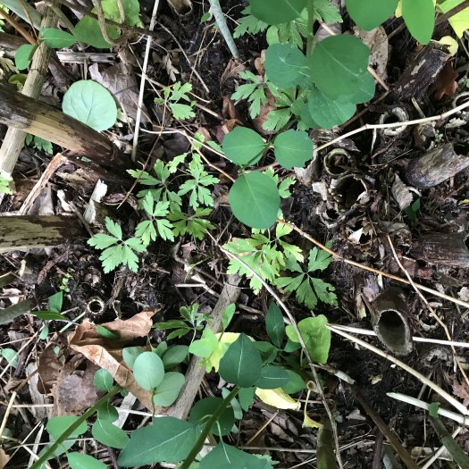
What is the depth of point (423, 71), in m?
0.375
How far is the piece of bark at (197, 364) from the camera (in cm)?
44.6
